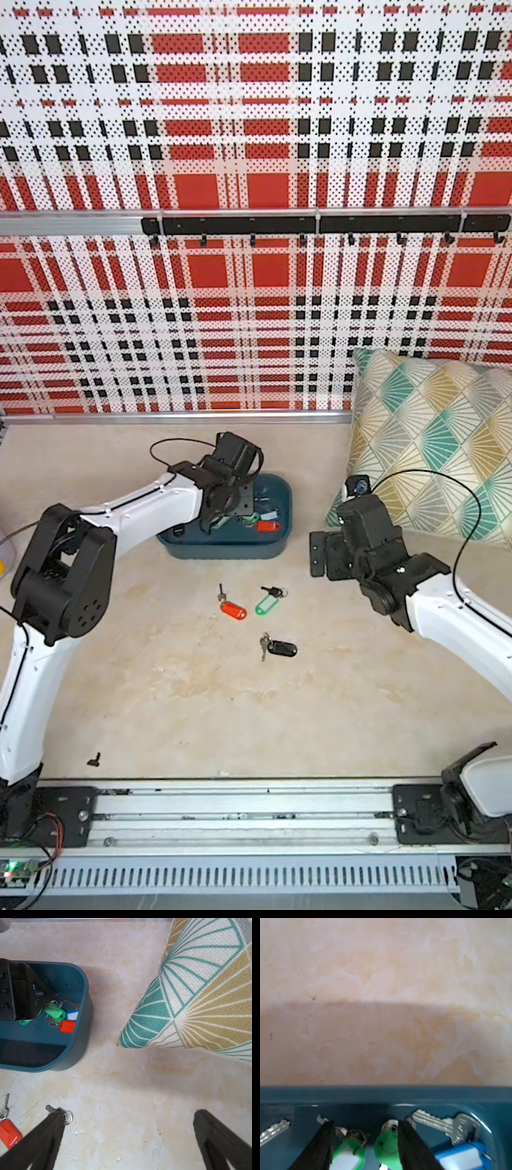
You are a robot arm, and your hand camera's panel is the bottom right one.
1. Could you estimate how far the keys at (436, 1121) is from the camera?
11 cm
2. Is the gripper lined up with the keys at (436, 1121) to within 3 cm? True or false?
false
